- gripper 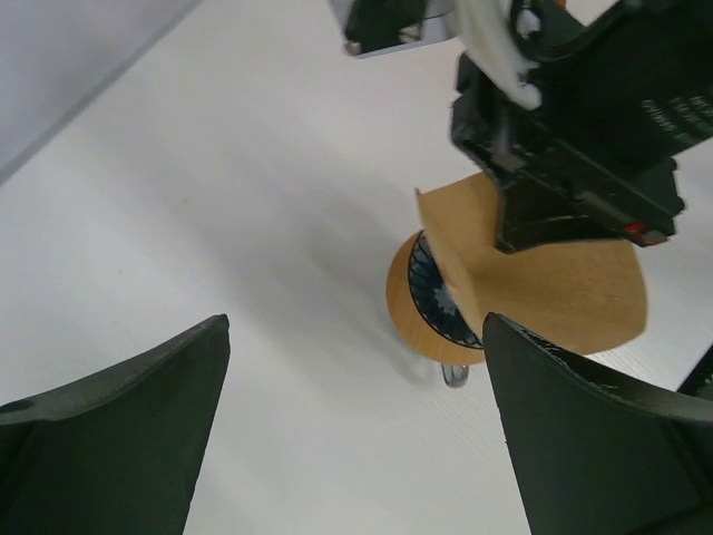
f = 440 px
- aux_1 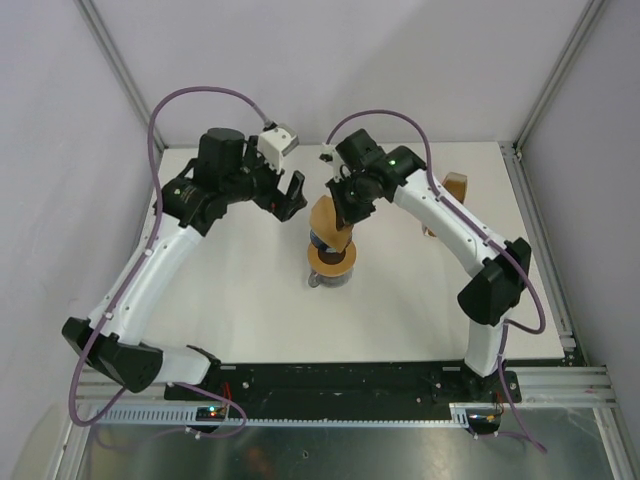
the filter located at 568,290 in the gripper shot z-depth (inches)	9.6
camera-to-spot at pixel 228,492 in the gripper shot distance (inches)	17.0
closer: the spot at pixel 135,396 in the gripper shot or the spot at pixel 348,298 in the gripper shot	spot at pixel 135,396 in the gripper shot
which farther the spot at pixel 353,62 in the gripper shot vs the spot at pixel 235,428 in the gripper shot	spot at pixel 353,62 in the gripper shot
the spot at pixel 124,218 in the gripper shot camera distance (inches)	19.1
